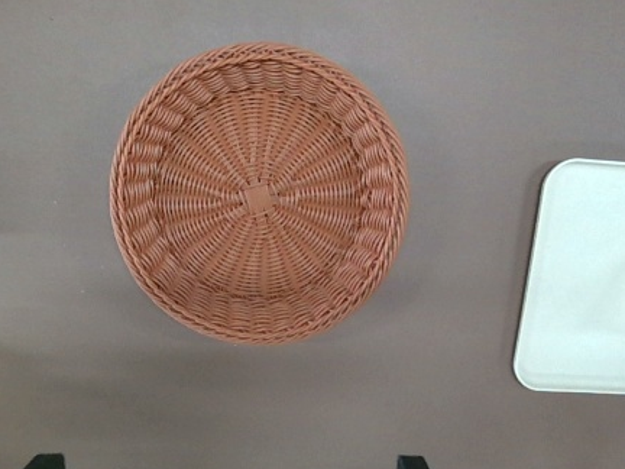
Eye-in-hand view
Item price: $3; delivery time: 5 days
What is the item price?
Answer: $3
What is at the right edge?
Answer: a white tray
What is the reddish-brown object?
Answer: a wicker basket
Camera-to-surface at column 524, row 437 range? Spell it out.
Answer: Twenty-seven inches.
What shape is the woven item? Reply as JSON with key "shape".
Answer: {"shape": "round"}
Give me the range from the camera to the tray @ column 592, row 291. Spell it out.
Answer: Twenty-six inches.
